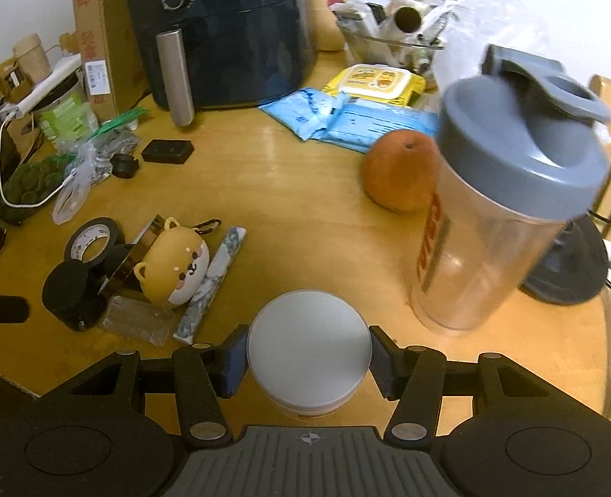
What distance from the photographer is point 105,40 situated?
37.0cm

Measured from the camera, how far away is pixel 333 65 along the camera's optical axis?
552 mm

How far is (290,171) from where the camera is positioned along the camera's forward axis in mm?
377

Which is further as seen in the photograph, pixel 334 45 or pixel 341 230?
pixel 334 45

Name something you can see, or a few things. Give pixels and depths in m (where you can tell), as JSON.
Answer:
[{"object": "round white jar", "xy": [308, 345], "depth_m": 0.127}, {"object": "dog-shaped case", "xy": [174, 262], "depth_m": 0.256}, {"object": "orange fruit", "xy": [399, 171], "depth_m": 0.288}, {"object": "clear shaker bottle", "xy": [502, 207]}]

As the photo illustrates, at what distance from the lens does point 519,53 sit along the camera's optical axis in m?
0.122

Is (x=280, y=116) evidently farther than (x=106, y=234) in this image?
Yes

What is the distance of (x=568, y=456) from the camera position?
0.129ft

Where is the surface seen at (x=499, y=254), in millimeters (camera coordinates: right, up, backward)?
(100, -3, -158)

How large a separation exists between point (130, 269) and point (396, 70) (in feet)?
1.318

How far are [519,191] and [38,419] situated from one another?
16.7 centimetres

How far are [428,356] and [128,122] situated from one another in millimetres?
535

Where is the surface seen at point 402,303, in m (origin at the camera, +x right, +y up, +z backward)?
(0.079, -0.045, -0.270)

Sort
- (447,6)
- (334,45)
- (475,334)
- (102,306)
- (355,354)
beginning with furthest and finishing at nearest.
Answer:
(334,45)
(447,6)
(102,306)
(475,334)
(355,354)

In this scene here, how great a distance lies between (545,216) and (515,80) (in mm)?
61

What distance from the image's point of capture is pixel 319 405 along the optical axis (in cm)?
11.5

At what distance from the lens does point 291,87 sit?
45.9 cm

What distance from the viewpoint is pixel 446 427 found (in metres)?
0.201
